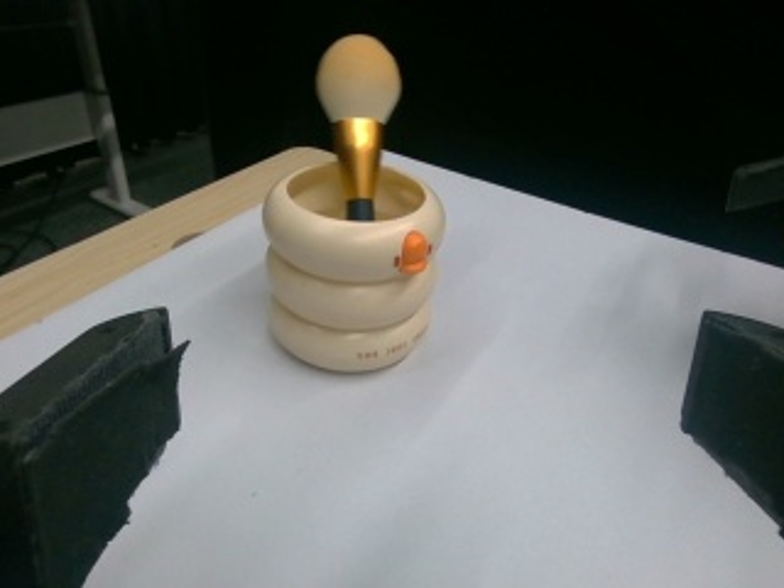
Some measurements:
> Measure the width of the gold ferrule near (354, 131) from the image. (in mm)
22 millimetres
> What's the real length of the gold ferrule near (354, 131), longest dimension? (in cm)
4.5 centimetres
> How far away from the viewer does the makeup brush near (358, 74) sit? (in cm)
30.0 centimetres
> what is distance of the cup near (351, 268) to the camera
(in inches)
10.6 inches
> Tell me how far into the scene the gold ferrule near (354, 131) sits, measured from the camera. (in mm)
303 millimetres
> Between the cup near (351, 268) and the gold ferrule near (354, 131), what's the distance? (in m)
0.087 metres
